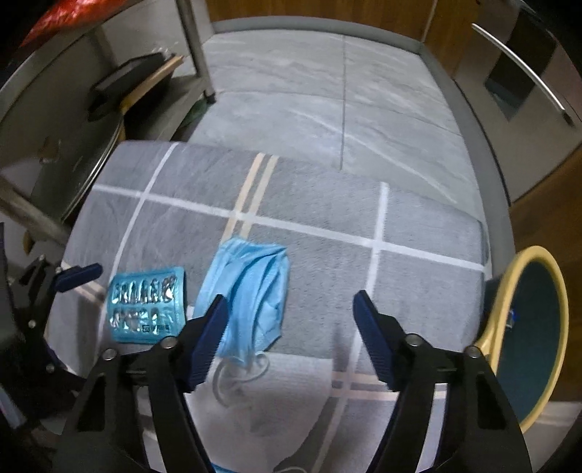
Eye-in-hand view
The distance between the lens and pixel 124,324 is 15.7 centimeters.
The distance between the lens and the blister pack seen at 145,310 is 16.1 centimeters.
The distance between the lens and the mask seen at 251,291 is 14.8 centimeters.
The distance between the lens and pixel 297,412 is 14.3 centimeters.
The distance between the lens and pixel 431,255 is 18.4 centimeters.
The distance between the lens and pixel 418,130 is 54.8 centimeters.
